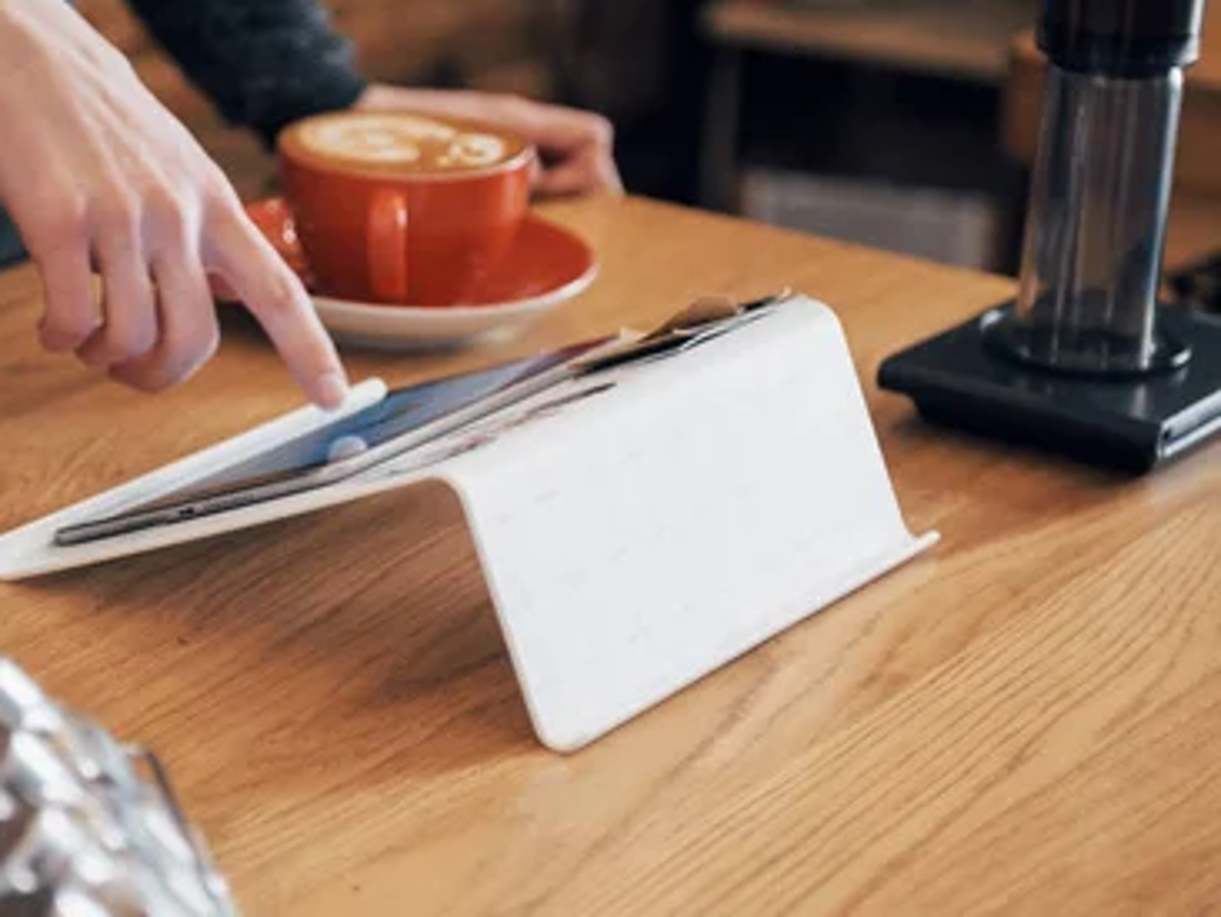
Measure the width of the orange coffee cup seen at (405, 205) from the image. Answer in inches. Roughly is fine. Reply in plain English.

The estimated width of the orange coffee cup seen at (405, 205) is 4 in.

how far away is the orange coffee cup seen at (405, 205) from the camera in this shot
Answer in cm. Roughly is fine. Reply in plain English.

The camera is separated from the orange coffee cup seen at (405, 205) by 168 cm.

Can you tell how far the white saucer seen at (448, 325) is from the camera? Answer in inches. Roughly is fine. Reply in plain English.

Seen from the camera, the white saucer seen at (448, 325) lies at a depth of 66 in.

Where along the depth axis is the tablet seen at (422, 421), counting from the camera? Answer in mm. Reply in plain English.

The tablet seen at (422, 421) sits 1469 mm from the camera.

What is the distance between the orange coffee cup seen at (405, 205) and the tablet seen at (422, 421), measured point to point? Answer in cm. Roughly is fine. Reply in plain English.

In the real scene, the orange coffee cup seen at (405, 205) and the tablet seen at (422, 421) are separated by 22 cm, point to point.

